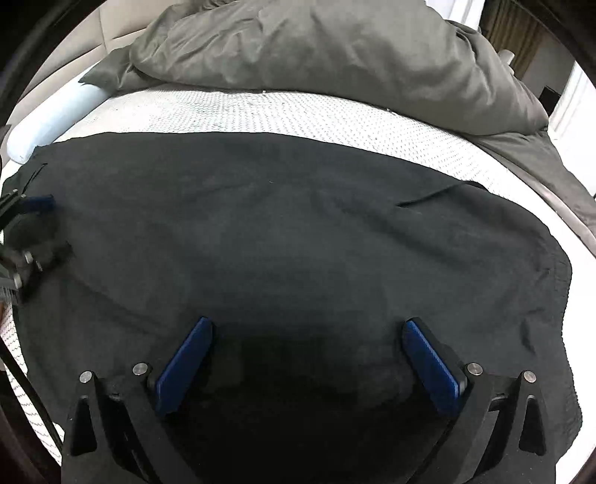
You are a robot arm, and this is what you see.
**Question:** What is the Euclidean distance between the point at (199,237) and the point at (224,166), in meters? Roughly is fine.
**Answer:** It's about 0.07 meters.

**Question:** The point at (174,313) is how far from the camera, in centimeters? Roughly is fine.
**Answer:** The camera is 11 centimeters from the point at (174,313).

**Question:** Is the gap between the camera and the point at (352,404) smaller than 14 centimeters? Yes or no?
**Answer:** yes

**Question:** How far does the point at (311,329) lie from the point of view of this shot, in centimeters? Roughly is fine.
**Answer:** I'd say 11 centimeters.

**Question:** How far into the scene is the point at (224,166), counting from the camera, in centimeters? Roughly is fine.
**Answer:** 16 centimeters from the camera.

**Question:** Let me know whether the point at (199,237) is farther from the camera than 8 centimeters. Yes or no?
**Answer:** yes

